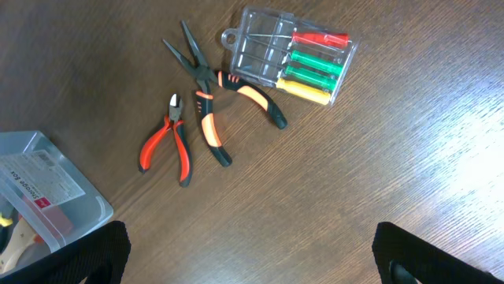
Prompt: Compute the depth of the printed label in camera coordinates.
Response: 0.302 meters

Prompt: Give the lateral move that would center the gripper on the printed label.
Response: 0.246 meters left

